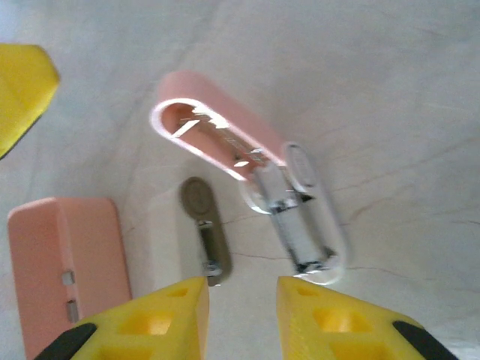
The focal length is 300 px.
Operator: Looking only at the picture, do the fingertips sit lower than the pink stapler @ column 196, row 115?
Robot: yes
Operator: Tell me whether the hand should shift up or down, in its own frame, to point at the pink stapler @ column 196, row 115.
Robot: up
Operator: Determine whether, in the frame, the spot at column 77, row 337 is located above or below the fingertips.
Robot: below
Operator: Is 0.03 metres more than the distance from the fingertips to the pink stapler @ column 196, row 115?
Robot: no
